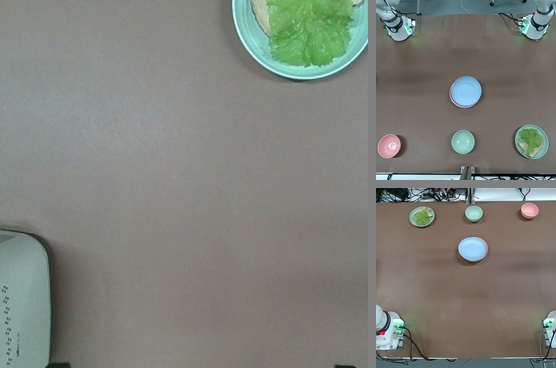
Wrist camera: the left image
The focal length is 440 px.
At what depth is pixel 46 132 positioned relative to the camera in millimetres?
673

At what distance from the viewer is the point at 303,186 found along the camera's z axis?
0.638 meters

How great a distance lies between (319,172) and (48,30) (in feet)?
1.431

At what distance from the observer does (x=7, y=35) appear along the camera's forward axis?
673mm

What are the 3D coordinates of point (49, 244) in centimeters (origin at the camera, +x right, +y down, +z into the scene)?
(-19.9, 9.1, 67.9)

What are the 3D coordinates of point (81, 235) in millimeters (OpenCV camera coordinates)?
(-151, 79, 674)

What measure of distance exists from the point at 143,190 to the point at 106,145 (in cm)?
8.3

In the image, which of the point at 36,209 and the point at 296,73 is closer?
the point at 296,73

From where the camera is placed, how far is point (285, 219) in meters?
0.642

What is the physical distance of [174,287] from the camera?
663 millimetres

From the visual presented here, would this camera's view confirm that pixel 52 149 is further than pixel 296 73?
Yes

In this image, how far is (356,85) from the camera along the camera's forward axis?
626mm

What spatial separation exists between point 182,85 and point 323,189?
254 millimetres

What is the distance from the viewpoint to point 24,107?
675mm

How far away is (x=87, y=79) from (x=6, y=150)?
0.518 ft

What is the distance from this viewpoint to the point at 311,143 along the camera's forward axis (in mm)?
635

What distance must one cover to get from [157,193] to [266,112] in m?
0.198

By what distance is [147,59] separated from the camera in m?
0.654

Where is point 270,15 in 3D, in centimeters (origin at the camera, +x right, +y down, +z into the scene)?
(11.8, -22.7, 61.2)

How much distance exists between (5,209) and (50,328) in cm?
19.2
